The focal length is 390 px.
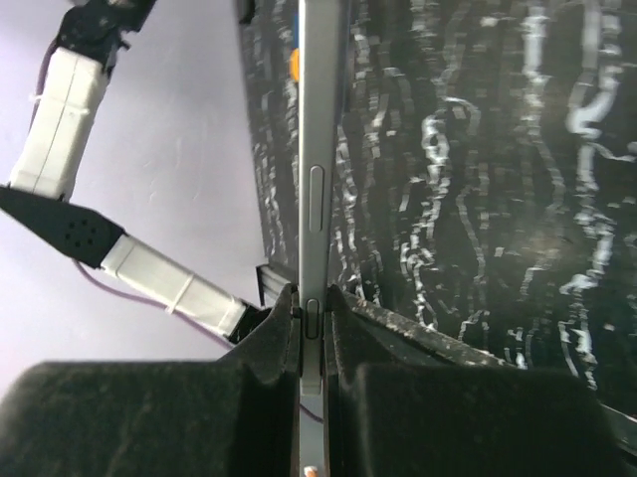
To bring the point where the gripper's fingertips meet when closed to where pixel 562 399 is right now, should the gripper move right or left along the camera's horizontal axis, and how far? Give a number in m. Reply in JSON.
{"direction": "right", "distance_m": 0.022}

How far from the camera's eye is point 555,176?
248 mm

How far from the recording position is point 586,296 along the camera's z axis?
243 millimetres

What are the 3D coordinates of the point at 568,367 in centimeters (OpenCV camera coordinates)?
(16.9, 8.5, 26.1)

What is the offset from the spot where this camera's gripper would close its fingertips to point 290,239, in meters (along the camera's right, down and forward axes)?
(-0.050, -0.024, 0.550)

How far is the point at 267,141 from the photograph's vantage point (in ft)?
2.359

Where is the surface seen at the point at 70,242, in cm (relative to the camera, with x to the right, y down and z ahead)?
(-29.7, 0.1, 46.2)

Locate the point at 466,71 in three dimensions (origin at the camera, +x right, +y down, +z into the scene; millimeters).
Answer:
(113, -132, 298)

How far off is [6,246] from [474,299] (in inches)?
30.45

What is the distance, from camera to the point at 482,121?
29.2 cm

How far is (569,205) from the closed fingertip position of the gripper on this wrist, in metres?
0.191

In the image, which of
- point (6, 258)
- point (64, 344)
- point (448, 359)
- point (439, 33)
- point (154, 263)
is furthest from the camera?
point (64, 344)

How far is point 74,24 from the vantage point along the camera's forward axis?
1.544ft

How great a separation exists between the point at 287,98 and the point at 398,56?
27.8 centimetres

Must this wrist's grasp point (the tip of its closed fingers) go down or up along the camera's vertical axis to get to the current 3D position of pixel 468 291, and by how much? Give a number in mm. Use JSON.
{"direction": "down", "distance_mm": 22}

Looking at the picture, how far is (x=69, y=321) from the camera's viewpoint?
0.738 meters

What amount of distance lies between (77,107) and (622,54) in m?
0.538

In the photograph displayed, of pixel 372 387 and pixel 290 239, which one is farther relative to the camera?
pixel 290 239

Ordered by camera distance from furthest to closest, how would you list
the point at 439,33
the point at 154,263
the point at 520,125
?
1. the point at 154,263
2. the point at 439,33
3. the point at 520,125

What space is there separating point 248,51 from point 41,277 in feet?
1.874

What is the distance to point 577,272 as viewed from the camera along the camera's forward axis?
0.807 feet

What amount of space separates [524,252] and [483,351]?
0.325ft

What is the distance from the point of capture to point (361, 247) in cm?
48.1

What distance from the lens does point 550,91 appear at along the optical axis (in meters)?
0.242

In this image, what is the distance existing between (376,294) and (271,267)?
1.306 feet

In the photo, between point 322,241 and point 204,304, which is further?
point 204,304

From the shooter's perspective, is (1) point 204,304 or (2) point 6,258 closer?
(1) point 204,304
